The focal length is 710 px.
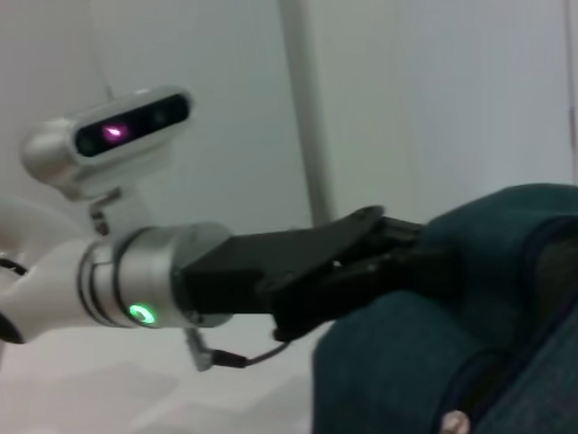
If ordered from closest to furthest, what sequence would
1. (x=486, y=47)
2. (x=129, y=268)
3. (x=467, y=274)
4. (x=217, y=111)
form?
1. (x=467, y=274)
2. (x=129, y=268)
3. (x=486, y=47)
4. (x=217, y=111)

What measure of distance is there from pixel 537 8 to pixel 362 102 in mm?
428

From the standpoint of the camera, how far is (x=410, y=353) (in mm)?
216

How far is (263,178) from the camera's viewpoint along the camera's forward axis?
4.128ft

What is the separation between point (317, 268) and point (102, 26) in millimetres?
946

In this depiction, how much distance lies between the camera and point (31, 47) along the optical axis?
1104 mm

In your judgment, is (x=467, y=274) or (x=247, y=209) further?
(x=247, y=209)

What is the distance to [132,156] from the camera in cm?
37.8

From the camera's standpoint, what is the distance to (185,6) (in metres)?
1.142

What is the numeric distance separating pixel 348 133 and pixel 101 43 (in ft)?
1.382

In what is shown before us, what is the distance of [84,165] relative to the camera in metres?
0.358

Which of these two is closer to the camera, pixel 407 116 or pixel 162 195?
pixel 407 116

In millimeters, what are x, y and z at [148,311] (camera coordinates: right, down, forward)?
(-71, 48, 361)

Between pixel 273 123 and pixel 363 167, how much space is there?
0.191 m

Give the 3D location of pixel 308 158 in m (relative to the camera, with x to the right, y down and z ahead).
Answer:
(0.035, -0.106, 1.282)

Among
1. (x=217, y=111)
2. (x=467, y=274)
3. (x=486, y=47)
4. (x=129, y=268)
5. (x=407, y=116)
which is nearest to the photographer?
(x=467, y=274)

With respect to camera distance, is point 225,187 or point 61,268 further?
point 225,187

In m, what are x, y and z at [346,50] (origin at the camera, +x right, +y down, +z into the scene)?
(0.090, -0.258, 1.091)

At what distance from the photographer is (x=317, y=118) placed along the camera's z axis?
49.47 inches

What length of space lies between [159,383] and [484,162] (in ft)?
1.536

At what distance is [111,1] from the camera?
3.661ft

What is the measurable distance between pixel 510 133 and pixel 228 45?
56.2 cm

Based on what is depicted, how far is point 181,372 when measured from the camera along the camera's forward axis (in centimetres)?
59.0
